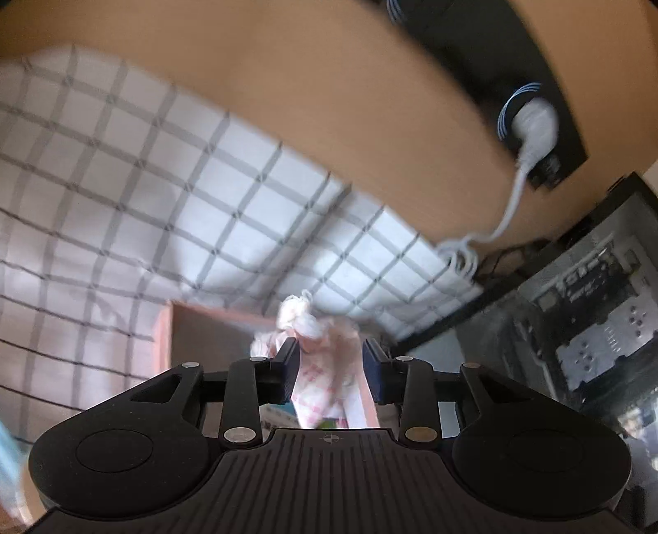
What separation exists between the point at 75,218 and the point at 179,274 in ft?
0.355

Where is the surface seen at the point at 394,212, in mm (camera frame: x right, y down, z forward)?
(67, -58, 318)

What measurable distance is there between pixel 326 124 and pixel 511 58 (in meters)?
0.172

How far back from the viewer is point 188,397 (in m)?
0.070

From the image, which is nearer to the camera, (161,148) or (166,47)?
(166,47)

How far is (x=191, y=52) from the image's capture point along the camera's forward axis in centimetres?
16.1

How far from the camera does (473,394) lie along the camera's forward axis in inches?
2.83

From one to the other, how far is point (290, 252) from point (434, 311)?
217mm

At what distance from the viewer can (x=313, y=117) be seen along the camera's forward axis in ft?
0.739

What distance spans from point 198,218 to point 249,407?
0.209m

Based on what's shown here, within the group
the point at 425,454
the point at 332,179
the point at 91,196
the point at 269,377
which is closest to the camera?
the point at 425,454

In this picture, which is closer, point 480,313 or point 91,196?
point 91,196

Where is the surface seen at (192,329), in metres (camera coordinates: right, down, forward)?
(-0.110, 0.049, 0.221)

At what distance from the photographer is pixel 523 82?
0.190m

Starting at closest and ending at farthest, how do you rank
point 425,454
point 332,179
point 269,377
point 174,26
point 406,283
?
point 425,454 → point 269,377 → point 174,26 → point 332,179 → point 406,283

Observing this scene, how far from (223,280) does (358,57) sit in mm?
223

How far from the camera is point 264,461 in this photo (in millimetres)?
51

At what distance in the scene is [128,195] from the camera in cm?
20.3

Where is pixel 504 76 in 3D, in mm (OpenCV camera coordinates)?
(144, -158, 187)

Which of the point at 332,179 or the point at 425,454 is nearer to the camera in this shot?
the point at 425,454

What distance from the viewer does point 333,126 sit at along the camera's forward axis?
0.234 metres

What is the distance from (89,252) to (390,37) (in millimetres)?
289

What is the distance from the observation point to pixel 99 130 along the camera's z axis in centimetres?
16.9
